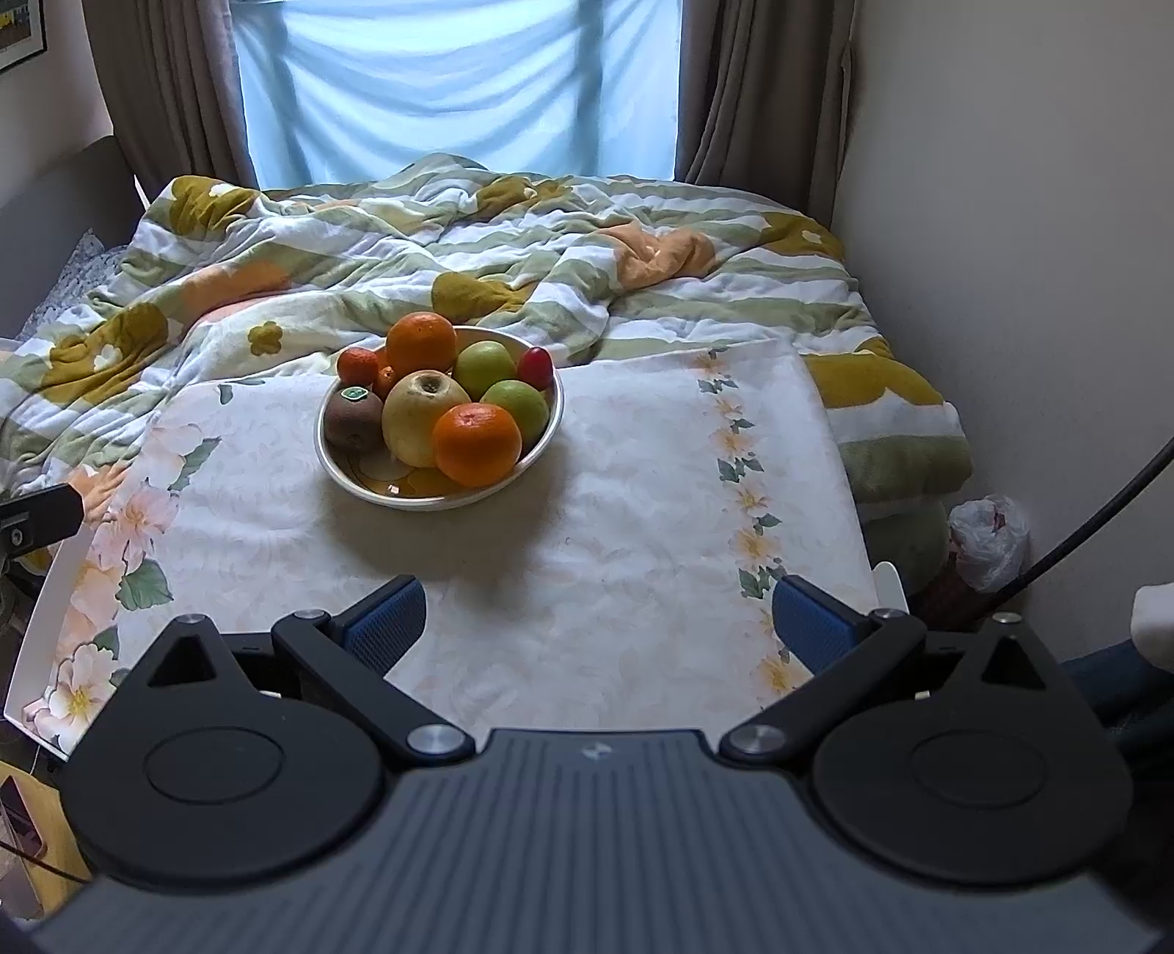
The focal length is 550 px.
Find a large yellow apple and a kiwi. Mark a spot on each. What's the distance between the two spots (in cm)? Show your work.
Large yellow apple: pixel (425, 418), depth ≈ 36.0 cm
Kiwi: pixel (354, 417), depth ≈ 37.4 cm
Offset across the image ≈ 6.2 cm
Depth offset = 37.4 - 36.0 = 1.4 cm
Total distance = √(offset across the image² + depth offset²) = √(6.2² + 1.4²) = 6.4 cm
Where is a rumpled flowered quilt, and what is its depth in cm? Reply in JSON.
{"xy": [513, 235], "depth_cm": 102.8}
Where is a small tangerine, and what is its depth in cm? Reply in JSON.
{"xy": [357, 365], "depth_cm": 40.3}
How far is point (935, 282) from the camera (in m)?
0.85
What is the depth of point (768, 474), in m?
0.41
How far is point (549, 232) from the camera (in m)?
1.02
